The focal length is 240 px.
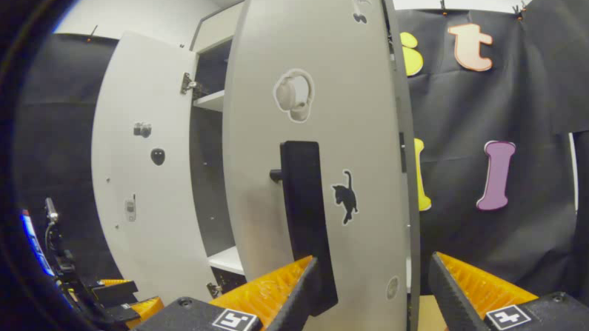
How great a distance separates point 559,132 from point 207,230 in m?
1.30

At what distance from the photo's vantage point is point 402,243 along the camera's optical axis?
0.32 meters

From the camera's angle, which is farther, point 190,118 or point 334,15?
point 190,118

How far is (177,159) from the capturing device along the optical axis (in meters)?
0.58

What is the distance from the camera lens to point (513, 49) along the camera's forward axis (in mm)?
591

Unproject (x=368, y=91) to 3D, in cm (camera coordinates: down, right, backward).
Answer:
(-11.3, 9.4, -29.1)

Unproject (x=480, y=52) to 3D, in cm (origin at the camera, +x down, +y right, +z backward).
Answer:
(-56.5, 73.4, -66.6)

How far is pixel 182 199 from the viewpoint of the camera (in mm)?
587

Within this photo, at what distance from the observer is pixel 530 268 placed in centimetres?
52.6

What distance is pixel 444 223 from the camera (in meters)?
0.76

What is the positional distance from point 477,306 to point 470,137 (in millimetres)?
886

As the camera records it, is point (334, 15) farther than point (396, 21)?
No

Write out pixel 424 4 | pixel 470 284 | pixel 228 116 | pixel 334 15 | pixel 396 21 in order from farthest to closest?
1. pixel 424 4
2. pixel 396 21
3. pixel 334 15
4. pixel 228 116
5. pixel 470 284

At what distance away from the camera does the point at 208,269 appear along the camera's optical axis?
60.8 centimetres

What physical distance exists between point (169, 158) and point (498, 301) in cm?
65.8

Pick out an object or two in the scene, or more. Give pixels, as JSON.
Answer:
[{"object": "black handle", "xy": [303, 205]}]

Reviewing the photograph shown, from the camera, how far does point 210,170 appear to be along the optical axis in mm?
700

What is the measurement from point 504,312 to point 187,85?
2.462 ft
